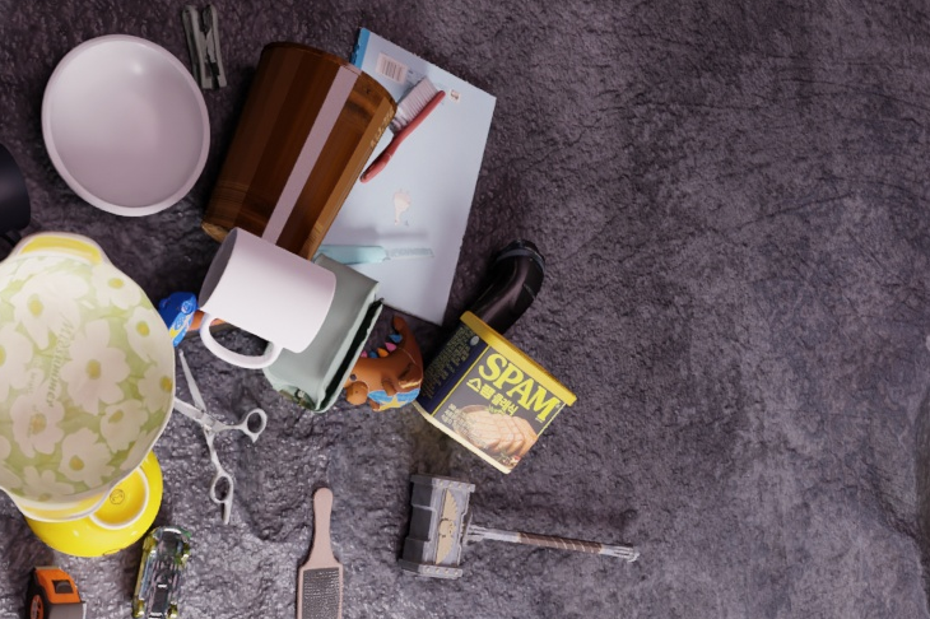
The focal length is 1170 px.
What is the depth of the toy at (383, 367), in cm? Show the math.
Opposite edges: (394, 315), (394, 408)
Real span across the view ~ 9.0 cm
Span in the image = 408 - 315 = 93 px
Distance from the camera = focal length * real span / span in the image = 1170 * 9.0 / 93 = 113.2 cm
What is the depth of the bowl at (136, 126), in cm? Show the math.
Opposite edges: (127, 35), (127, 217)
Real span across the view ~ 15.3 cm
Span in the image = 217 - 35 = 182 px
Distance from the camera = focal length * real span / span in the image = 1170 * 15.3 / 182 = 98.4 cm
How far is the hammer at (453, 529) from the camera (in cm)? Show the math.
Opposite edges: (407, 523), (639, 554)
Real span across the view ~ 24.7 cm
Span in the image = sqrt((639 - 407)**2 + (554 - 523)**2) = 234 px
Distance from the camera = focal length * real span / span in the image = 1170 * 24.7 / 234 = 123.5 cm
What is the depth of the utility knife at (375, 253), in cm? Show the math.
Opposite edges: (316, 253), (433, 255)
Real span across the view ~ 11.2 cm
Span in the image = sqrt((433 - 316)**2 + (255 - 253)**2) = 117 px
Distance from the camera = focal length * real span / span in the image = 1170 * 11.2 / 117 = 112.0 cm
